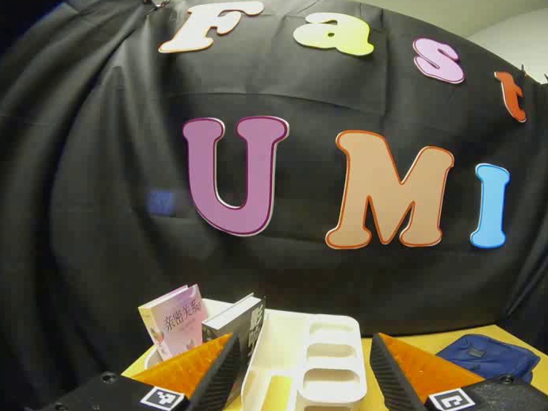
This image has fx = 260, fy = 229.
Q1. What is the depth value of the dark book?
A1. Its depth is about 33.2 cm.

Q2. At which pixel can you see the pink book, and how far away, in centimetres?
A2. (x=174, y=320), 37.8 cm

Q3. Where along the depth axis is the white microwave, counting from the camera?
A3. I can't find the white microwave in this picture.

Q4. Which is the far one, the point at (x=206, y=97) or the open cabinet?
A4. The camera can't see the open cabinet from here.

